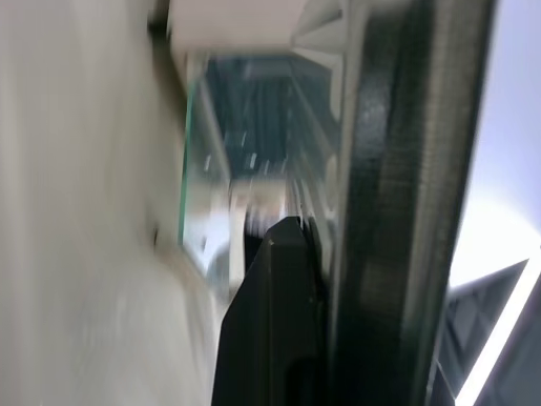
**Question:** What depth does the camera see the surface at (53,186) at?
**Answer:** 166 millimetres

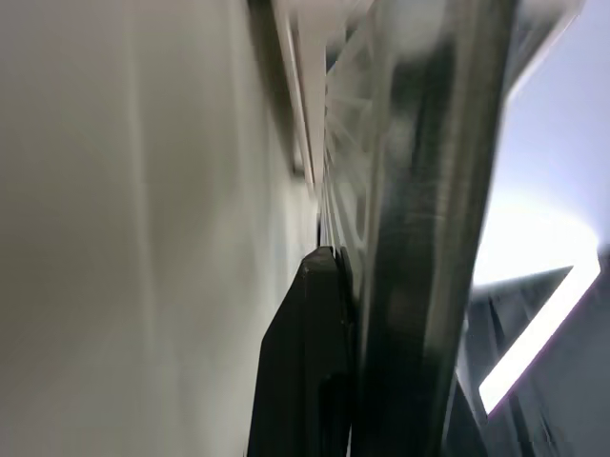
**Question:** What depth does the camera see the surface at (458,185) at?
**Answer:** 51 millimetres

